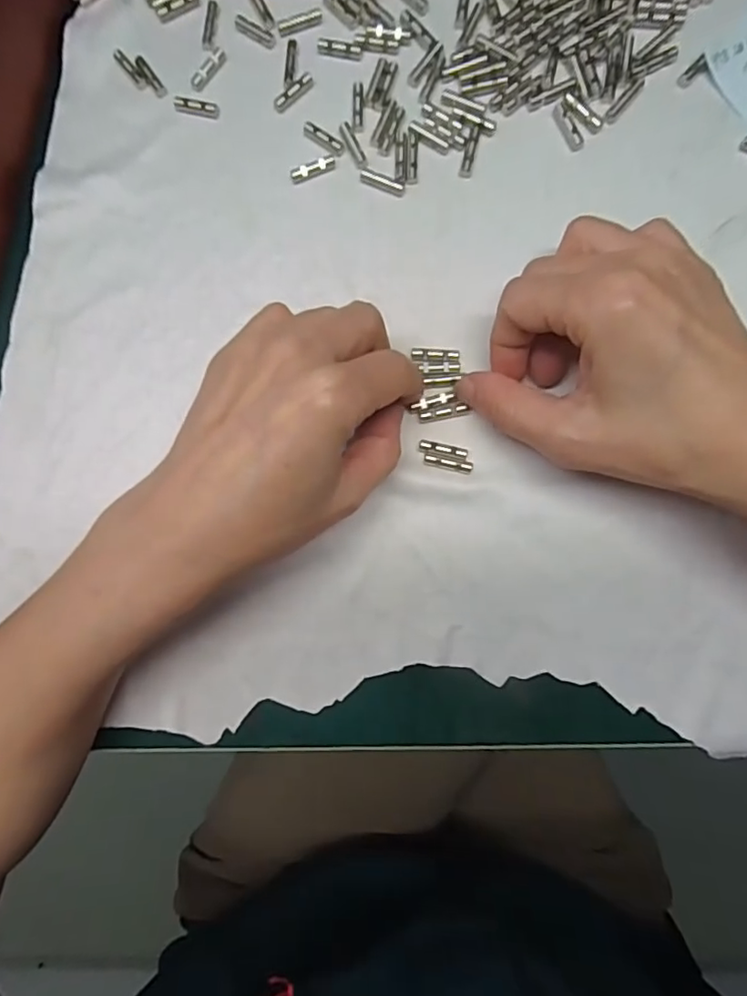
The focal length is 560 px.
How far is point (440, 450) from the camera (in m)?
0.235
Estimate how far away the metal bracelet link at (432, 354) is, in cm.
23.9
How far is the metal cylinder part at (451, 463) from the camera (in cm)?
23.6
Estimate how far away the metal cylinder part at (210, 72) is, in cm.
25.5
